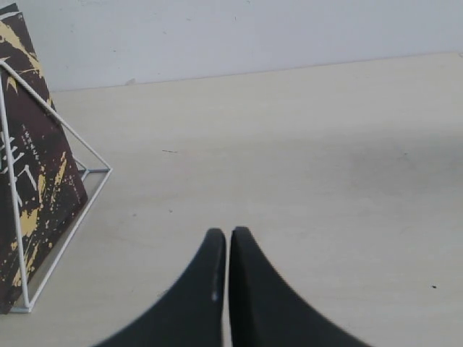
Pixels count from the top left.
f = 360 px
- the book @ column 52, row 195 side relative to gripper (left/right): Left.
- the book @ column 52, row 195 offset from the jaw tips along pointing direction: 20.9 cm.
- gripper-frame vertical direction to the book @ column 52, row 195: Down.
